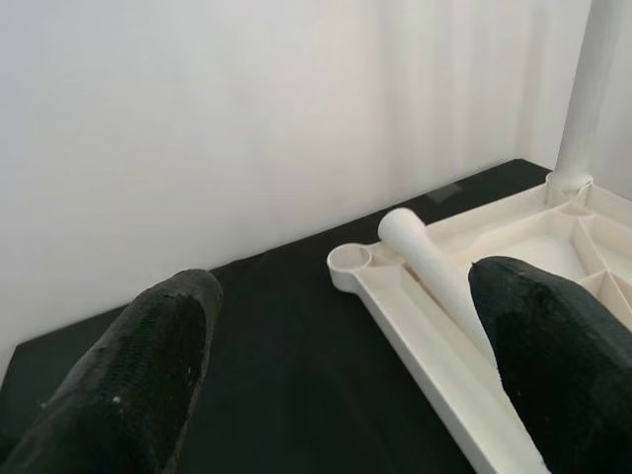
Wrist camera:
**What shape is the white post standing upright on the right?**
It is a long, straight cylinder.

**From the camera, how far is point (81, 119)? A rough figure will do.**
approx. 50 cm

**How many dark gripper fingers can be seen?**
Two fingers.

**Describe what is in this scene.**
A white plastic frame with raised ribs lies on a black surface, with one white pole standing up from it and another lying across it. Dark gripper fingers reach in from the bottom of the view, and a plain white wall or panel fills the background.

